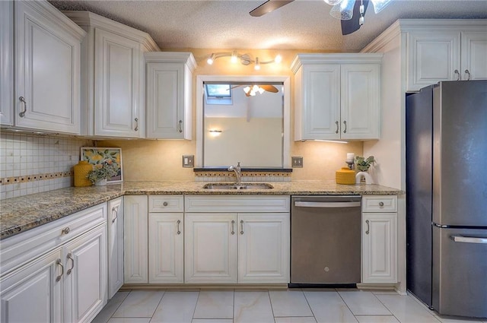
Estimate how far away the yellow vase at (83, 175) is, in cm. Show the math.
Edges: (82, 160), (82, 187)
Actual span ~ 24.6 cm
Apparent span = 187 - 160 = 27 px
Focal length ~ 240 px
Distance = focal length * actual span / apparent span = 240 * 24.6 / 27 = 218.7 cm
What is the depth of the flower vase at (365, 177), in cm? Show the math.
Edges: (355, 178), (372, 178)
Actual span ~ 16.5 cm
Apparent span = 372 - 355 = 17 px
Distance = focal length * actual span / apparent span = 240 * 16.5 / 17 = 232.9 cm
